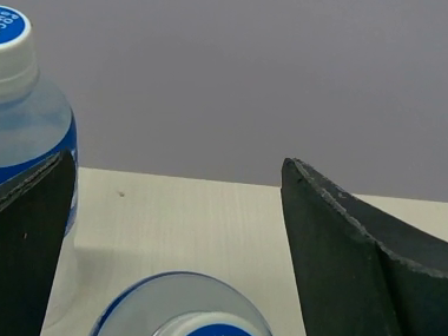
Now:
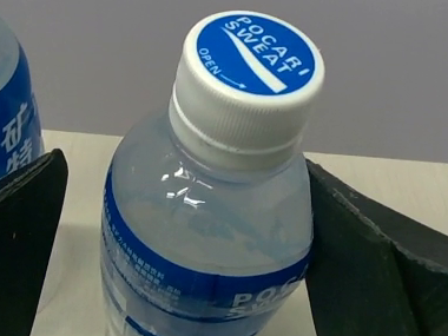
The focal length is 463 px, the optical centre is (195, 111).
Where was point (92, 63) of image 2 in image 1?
[101, 108]
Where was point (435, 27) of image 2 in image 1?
[387, 85]
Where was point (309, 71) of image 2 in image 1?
moved
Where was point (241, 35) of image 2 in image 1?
moved
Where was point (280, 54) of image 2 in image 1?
moved
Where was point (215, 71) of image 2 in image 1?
moved
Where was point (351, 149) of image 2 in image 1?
hidden
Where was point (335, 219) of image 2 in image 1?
on the gripper
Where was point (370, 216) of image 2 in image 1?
on the gripper
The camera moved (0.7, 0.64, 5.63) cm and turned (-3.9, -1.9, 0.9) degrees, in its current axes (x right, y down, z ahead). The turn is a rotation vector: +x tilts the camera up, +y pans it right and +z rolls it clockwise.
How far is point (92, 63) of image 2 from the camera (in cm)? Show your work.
Same point in image 1: (101, 108)
Lens distortion: small
With the camera's turn undone = (101, 108) rotated by (3.9, 1.9, -0.9) degrees = (116, 78)
Shift in x = 116 - 92 = 24 px
Pixels from centre = 116 - 195 = -79 px
Depth = (focal length × move right - pixels from centre × move ahead) / shift = (463 × 0.7 - (-79) × 5.63) / 24 = (324.1 - (-444.77)) / 24 = 768.87 / 24 = 32.0 cm
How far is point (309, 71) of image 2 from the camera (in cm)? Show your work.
Same point in image 1: it moved, so can't triangulate
Estimated depth ≈ 9.5 cm
